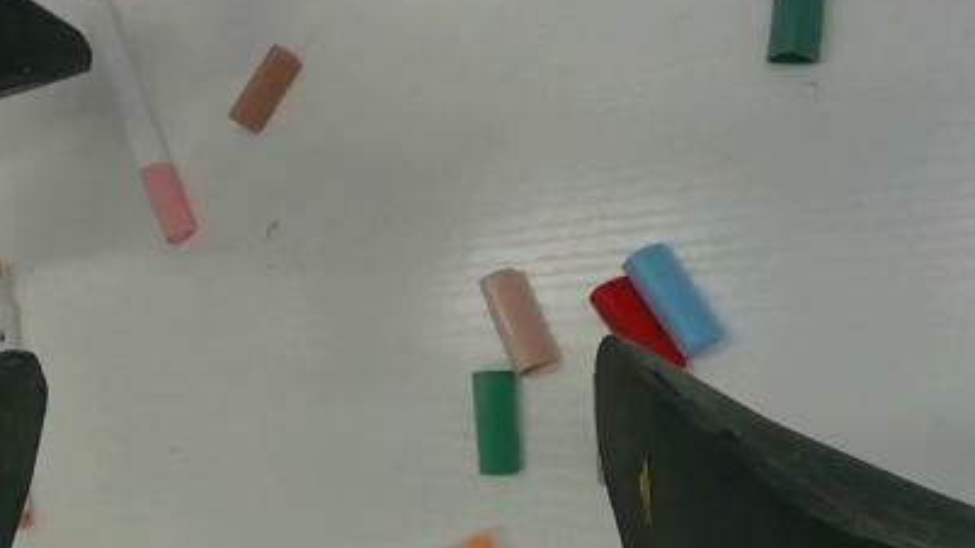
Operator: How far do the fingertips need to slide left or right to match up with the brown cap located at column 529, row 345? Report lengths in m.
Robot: 0.058 m to the right
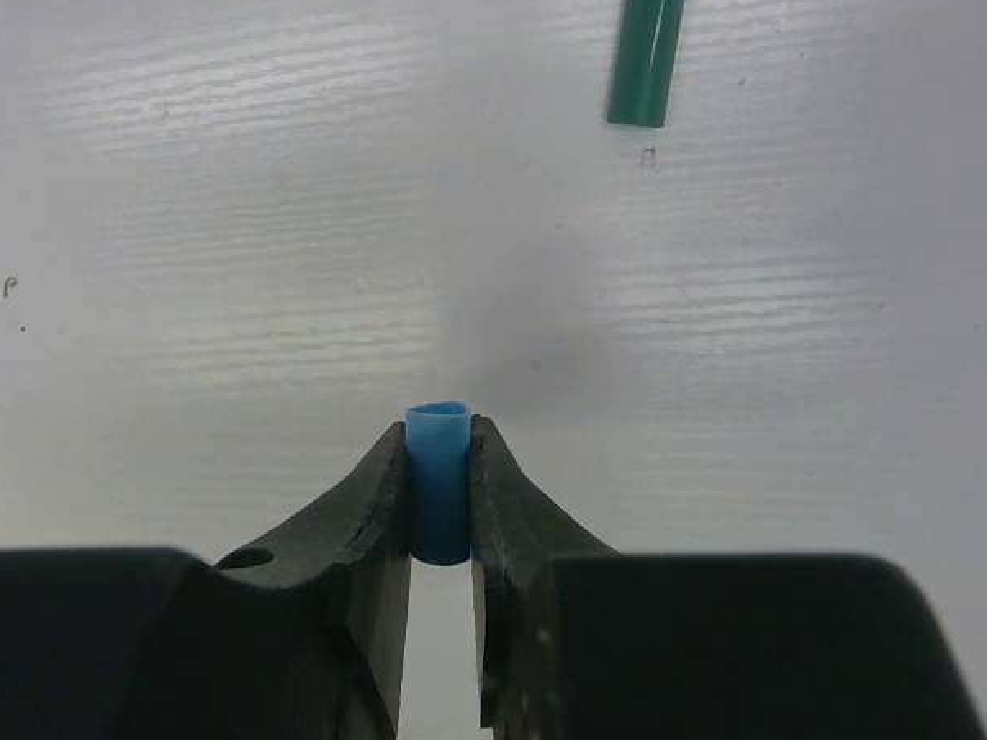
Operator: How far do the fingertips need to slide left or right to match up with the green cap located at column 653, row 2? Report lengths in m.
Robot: 0.045 m to the right
